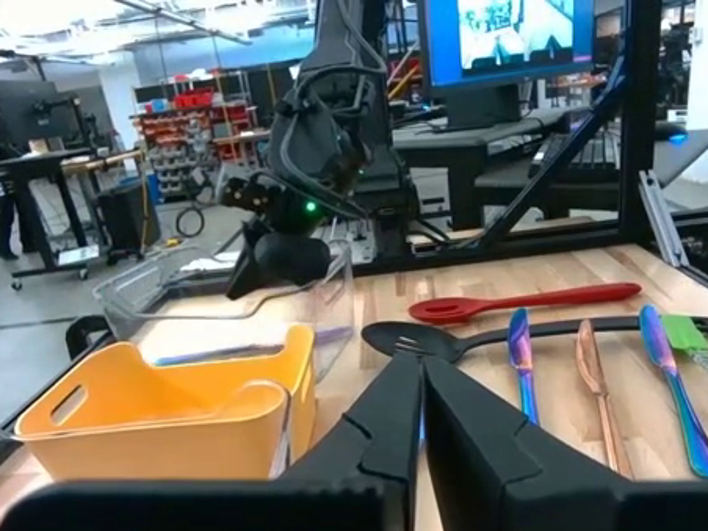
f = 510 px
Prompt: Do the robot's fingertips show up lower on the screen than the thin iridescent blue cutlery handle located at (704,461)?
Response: no

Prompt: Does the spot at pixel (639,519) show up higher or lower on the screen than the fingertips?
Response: lower

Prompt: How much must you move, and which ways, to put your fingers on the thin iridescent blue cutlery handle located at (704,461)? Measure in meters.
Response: 0.206 m to the right, then 0.166 m down, then 0.174 m forward

